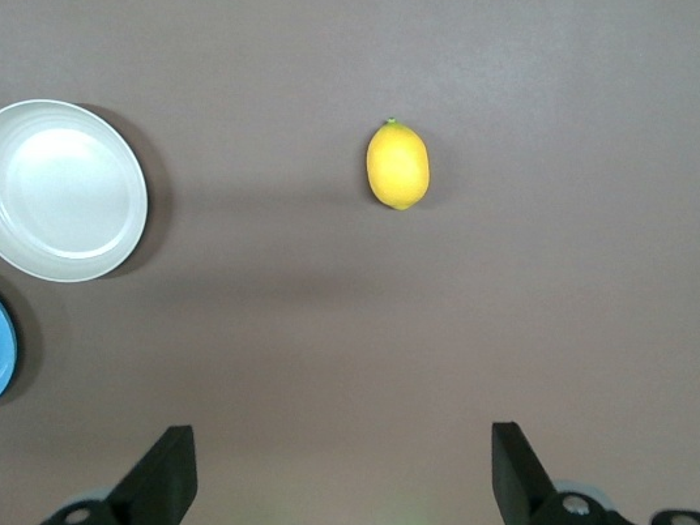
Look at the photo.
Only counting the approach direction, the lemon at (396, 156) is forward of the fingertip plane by 34.8cm.
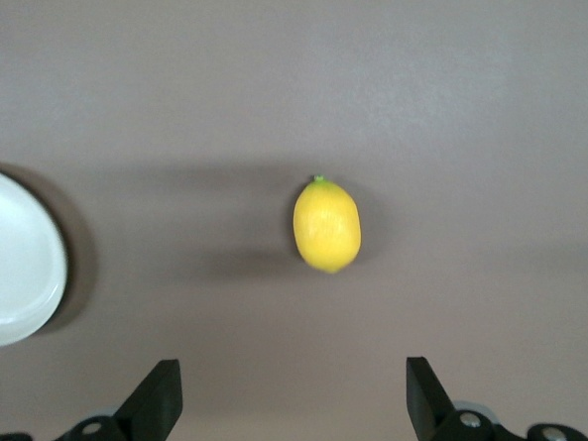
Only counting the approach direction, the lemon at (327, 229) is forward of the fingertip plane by 19.2cm.
